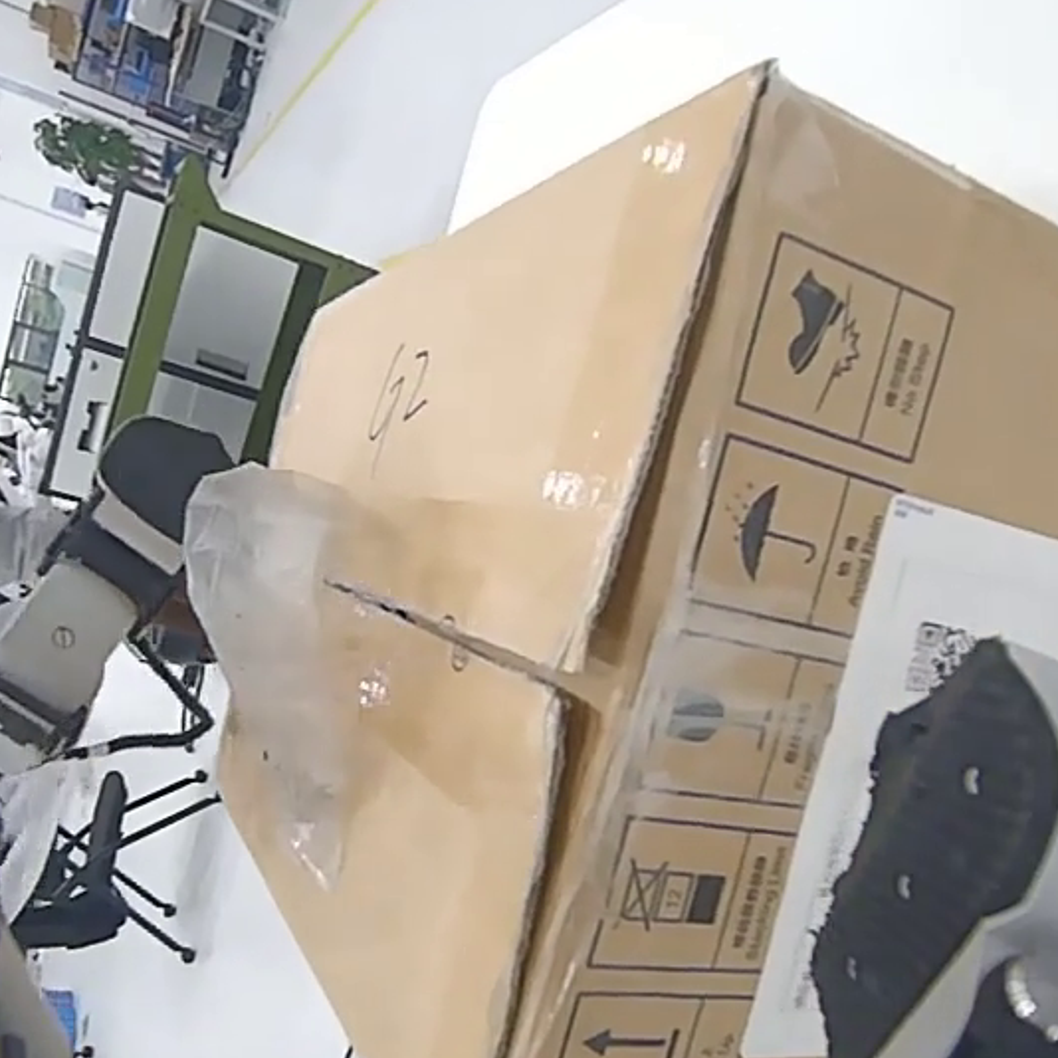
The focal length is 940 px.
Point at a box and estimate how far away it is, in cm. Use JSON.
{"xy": [755, 417], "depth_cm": 17.4}
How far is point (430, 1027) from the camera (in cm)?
21.6
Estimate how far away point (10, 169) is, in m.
5.691
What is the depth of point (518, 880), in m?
0.191
